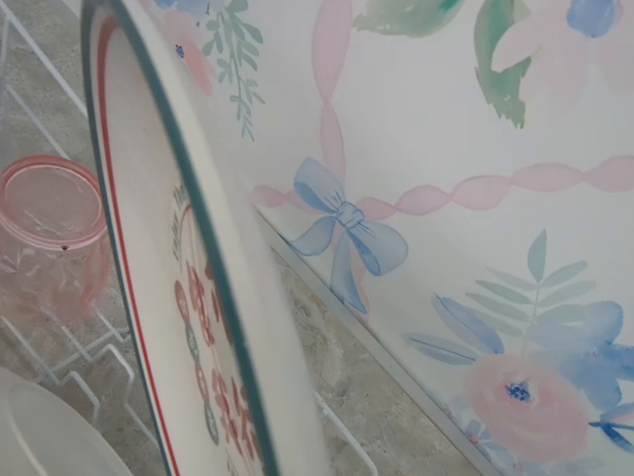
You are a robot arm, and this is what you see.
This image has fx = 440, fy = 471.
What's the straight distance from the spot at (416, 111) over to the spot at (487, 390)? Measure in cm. 29.4 centimeters
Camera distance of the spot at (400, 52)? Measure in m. 0.374 meters
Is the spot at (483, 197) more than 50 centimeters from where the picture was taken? no
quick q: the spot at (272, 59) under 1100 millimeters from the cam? yes
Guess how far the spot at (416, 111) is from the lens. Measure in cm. 38.7 centimeters
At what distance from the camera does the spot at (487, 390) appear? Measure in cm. 47.4 centimeters
